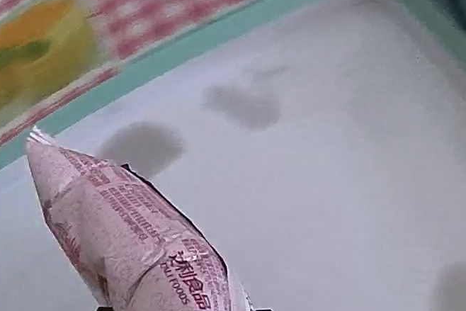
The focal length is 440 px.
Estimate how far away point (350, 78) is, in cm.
21.1
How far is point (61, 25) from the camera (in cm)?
30.0
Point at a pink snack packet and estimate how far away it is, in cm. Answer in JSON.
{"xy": [180, 308], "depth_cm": 9.2}
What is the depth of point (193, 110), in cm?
23.3
